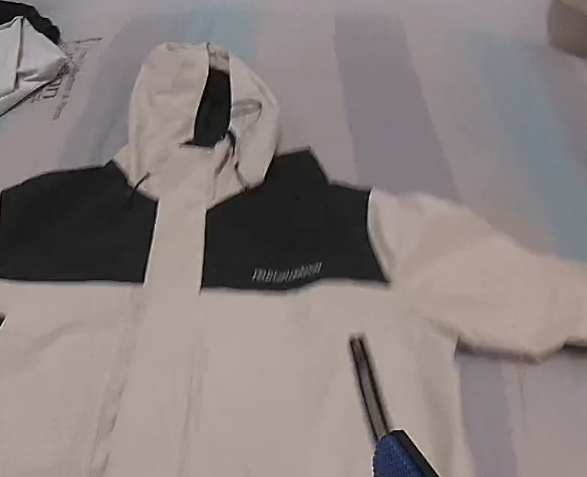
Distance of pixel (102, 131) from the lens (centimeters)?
65.2

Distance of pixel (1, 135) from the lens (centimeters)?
65.6

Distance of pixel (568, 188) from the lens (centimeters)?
62.0

